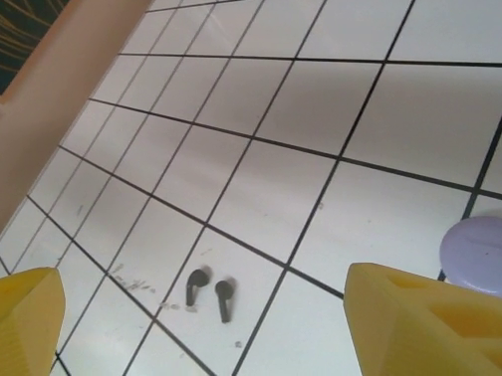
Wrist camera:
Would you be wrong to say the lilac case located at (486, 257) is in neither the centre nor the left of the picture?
No

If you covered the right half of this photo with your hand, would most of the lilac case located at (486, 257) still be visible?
No

